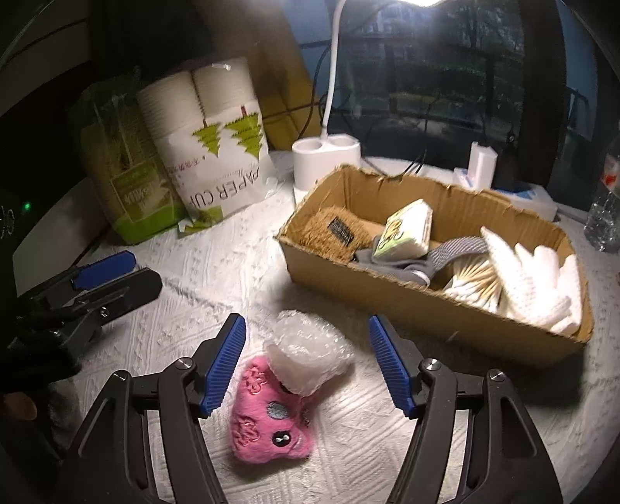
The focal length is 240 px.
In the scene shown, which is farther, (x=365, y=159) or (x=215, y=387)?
(x=365, y=159)

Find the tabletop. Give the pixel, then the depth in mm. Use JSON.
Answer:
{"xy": [217, 268], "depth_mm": 252}

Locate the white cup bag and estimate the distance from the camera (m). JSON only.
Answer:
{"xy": [217, 175], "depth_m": 0.268}

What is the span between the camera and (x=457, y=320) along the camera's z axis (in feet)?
0.405

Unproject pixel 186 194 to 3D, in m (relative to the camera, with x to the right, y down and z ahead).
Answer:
(-0.156, -0.077, 0.279)

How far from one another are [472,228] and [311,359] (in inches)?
7.87

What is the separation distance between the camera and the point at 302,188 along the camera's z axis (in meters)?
0.319

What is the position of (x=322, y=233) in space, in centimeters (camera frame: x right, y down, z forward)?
(1.3, -1.7, 19.7)

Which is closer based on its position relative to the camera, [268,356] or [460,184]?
[268,356]

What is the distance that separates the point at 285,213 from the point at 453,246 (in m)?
0.206

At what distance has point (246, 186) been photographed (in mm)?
298

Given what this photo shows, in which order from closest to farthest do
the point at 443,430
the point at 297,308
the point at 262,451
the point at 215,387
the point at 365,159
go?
the point at 443,430 < the point at 215,387 < the point at 262,451 < the point at 297,308 < the point at 365,159

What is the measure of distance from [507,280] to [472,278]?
0.031m

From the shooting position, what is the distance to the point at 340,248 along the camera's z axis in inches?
7.78

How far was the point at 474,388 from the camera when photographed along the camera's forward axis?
6.1 cm

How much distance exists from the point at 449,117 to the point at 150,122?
1.577ft

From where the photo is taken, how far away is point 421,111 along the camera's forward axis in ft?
1.147

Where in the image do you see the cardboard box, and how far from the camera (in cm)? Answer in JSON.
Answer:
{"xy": [426, 306], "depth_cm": 13.1}

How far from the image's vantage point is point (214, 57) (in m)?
0.195

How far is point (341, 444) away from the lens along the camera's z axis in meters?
0.121
